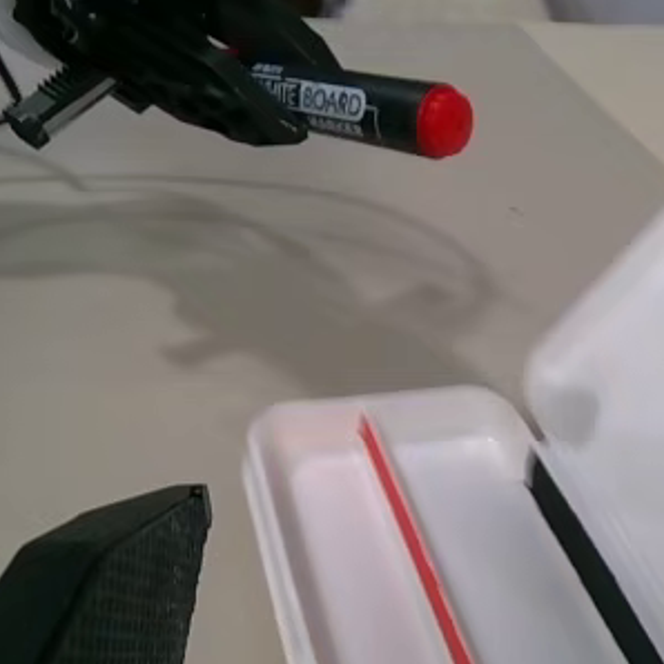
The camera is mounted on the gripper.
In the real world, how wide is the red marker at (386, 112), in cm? About 1.7 cm
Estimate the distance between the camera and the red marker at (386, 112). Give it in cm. About 23.7 cm
